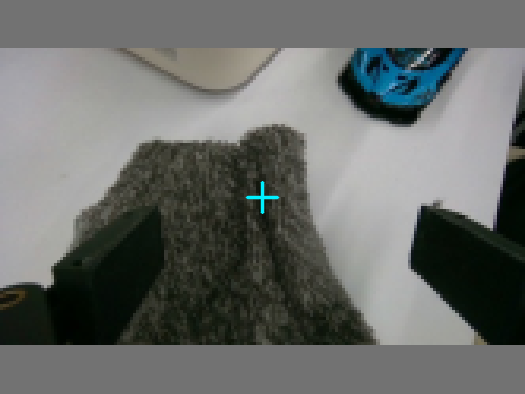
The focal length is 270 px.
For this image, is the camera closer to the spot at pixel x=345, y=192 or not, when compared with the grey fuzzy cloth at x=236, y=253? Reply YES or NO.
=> NO.
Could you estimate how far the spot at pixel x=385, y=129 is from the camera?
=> Approx. 0.198 metres.
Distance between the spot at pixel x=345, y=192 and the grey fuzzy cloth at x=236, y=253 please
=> Approx. 0.089 metres.
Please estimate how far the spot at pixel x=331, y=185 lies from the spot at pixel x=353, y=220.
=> Approx. 0.027 metres.
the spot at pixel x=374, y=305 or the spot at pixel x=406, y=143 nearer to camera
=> The spot at pixel x=374, y=305.
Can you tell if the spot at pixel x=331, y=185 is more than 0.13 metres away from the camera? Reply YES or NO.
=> YES.
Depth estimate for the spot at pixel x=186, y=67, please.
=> Approx. 0.211 metres.
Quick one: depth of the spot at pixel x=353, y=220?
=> Approx. 0.169 metres.
